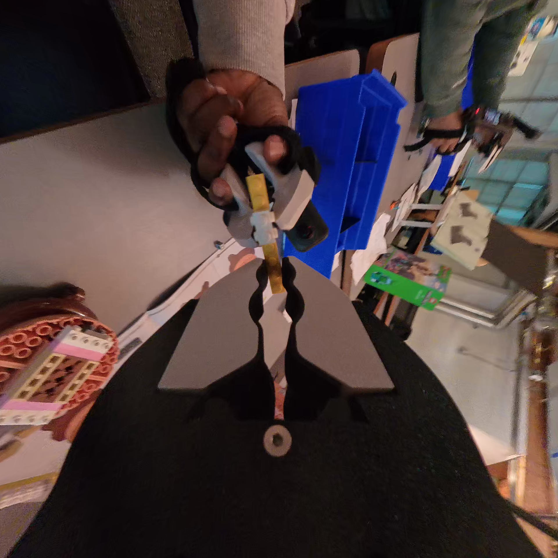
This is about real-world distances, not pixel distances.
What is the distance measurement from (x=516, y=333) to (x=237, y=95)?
7.03 m

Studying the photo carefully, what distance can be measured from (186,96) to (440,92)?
68.4 cm

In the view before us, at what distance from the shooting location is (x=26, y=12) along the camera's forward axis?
195 millimetres

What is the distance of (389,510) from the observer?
0.133 ft

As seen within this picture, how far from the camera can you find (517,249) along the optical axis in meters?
0.96

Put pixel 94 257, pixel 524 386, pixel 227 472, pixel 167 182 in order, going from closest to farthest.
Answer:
pixel 227 472, pixel 94 257, pixel 167 182, pixel 524 386

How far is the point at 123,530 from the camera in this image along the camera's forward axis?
0.126ft

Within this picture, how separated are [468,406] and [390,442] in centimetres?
574.4

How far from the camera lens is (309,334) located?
7.9cm

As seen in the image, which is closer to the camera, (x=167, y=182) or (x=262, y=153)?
(x=262, y=153)

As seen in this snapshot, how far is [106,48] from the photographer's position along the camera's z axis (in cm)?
25.3

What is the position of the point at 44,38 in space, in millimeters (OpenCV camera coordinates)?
(-209, -215, 209)

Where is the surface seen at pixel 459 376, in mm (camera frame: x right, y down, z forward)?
(3499, 1883, 4535)

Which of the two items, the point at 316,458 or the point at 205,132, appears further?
the point at 205,132

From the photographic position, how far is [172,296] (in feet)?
0.91

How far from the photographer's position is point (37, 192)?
16.3cm

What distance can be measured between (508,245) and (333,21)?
3.340 feet
